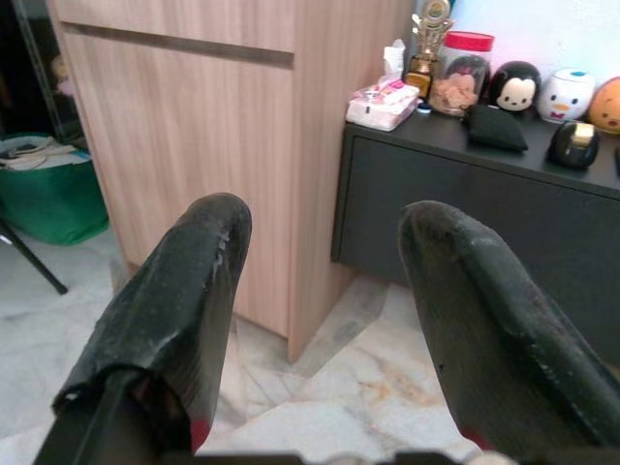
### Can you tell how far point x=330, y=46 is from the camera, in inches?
24.2 inches.

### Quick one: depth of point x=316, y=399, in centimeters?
86.2 centimeters.

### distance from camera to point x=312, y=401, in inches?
33.8 inches.

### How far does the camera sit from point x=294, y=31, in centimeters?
53.2 centimeters.

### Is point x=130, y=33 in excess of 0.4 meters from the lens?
Yes.

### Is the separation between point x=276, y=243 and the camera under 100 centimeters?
Yes.

